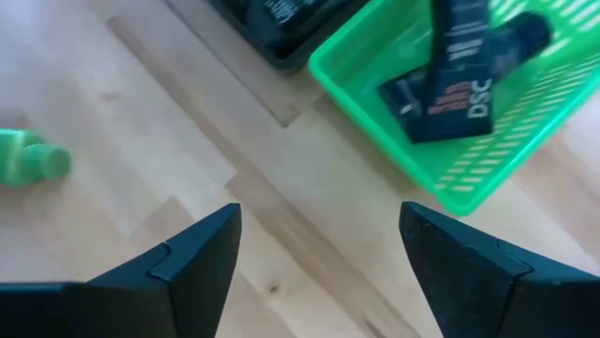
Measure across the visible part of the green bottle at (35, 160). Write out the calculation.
Actual size ~ 3.4 cm
Edge pixels: (35, 132), (35, 182)
Size in pixels = 182 - 132 = 50 px
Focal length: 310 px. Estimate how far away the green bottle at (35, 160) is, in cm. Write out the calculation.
Distance = focal length * actual size / size in pixels = 310 * 3.4 / 50 = 21.1 cm
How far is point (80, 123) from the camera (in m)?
0.221
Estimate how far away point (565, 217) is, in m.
0.200
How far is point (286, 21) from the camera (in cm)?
17.6
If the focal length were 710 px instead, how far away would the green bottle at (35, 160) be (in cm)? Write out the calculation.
Distance = focal length * actual size / size in pixels = 710 * 3.4 / 50 = 48.3 cm
